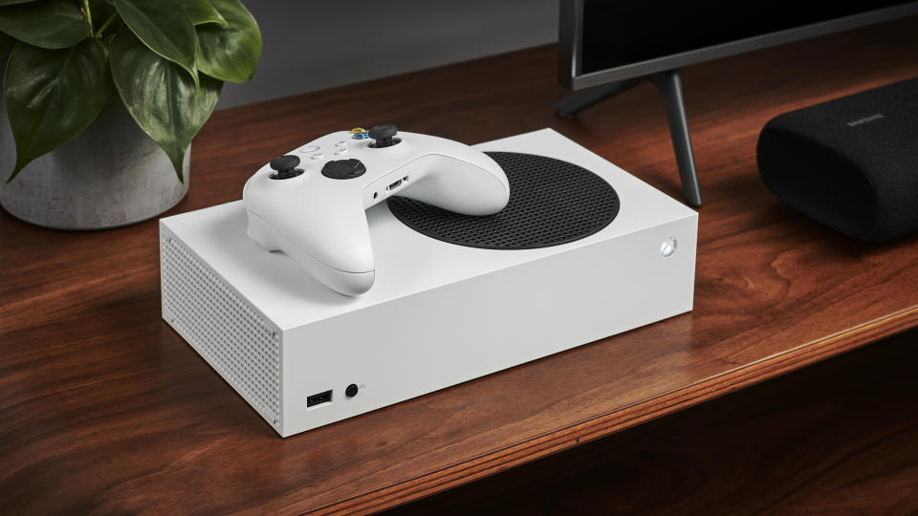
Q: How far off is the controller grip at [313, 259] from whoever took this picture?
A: I'd estimate 913 millimeters.
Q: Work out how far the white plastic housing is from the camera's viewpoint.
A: 924 millimeters.
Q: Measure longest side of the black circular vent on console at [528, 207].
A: It comes to about 130 millimeters.
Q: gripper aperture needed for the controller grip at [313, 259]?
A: Probably around 44 millimeters.
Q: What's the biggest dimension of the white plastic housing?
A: I'd put the white plastic housing at 290 millimeters.
